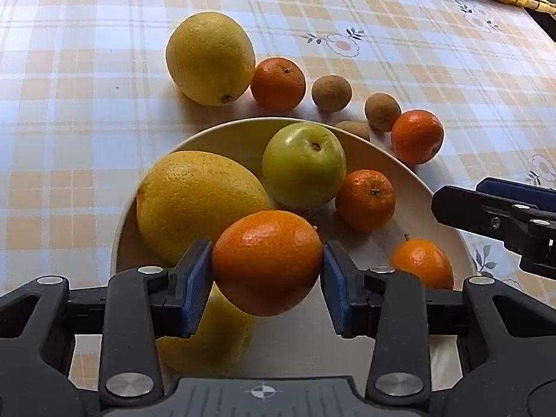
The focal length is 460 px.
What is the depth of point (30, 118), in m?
0.26
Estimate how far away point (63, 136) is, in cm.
25.5
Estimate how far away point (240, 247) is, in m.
0.13
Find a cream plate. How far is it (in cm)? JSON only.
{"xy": [298, 342], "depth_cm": 21.1}
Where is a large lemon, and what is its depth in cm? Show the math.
Position in the image: (210, 54)
Endpoints: (185, 20), (237, 98)
Size in the image = √((237 - 185)² + (98 - 20)²) = 94 px
Actual size ≈ 5.8 cm
Depth = focal length × actual size / size in the image = 460 × 5.8 / 94 = 28.4 cm
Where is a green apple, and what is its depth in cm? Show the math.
Position in the image: (304, 165)
Endpoints: (303, 122), (303, 209)
Size in the image = 209 - 122 = 87 px
Actual size ≈ 4.6 cm
Depth = focal length × actual size / size in the image = 460 × 4.6 / 87 = 24.3 cm
